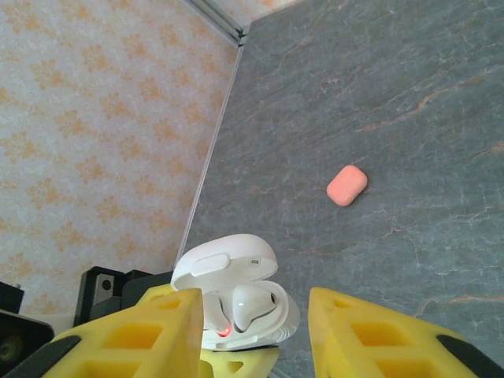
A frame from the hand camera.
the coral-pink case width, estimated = 4 centimeters
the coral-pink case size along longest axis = 6 centimeters
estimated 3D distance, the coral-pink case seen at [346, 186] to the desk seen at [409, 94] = 16 centimeters
